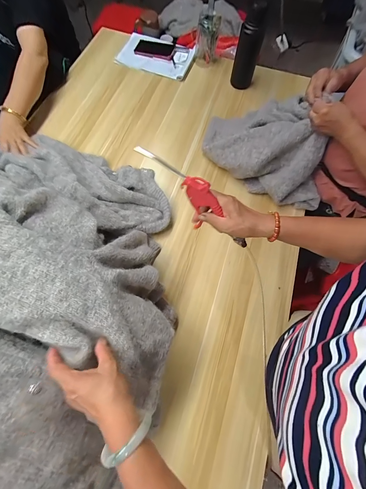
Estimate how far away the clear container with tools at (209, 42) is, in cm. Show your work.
Edges: (210, 13), (200, 65)
Actual size ≈ 20.7 cm
Apparent size = sqrt((210 - 200)^2 + (65 - 13)^2) = 53 px
Focal length ≈ 230 px
Depth = focal length * actual size / apparent size = 230 * 20.7 / 53 = 89.8 cm
